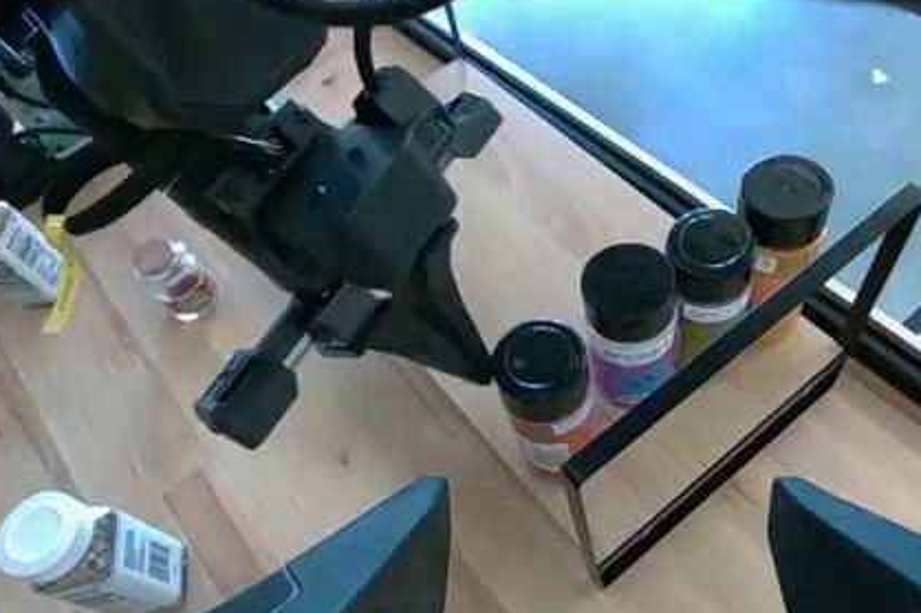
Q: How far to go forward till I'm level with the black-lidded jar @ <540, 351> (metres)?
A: 0.217 m from the fingertips.
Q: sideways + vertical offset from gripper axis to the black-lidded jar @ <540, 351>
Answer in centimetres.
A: The gripper should go 1.4 cm to the left and 4.6 cm down.
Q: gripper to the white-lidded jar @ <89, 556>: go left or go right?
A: Left, I think.
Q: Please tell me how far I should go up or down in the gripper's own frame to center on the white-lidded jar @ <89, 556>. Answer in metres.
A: It's 0.161 m down in the gripper's frame.
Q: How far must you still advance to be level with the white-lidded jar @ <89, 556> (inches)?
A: 8.8 in more.
